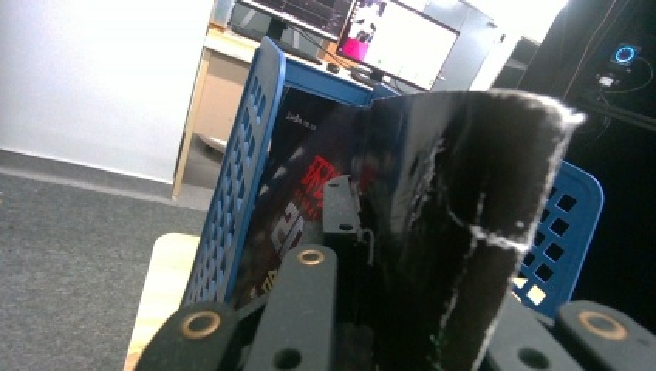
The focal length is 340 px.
By my estimate, the spot at 17,195 is 1202 mm from the camera.
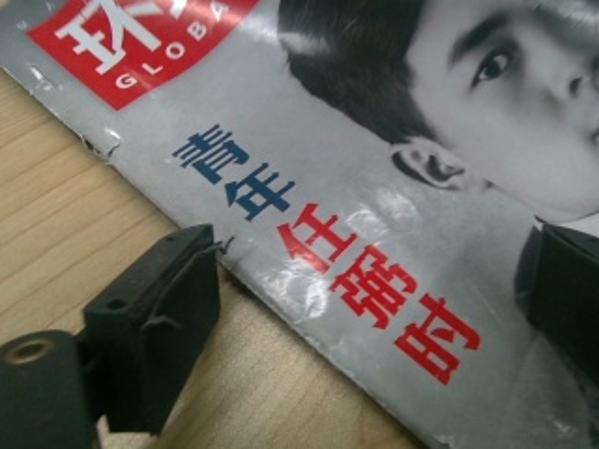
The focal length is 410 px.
By my estimate, the spot at 283,229 is 108 mm from the camera.
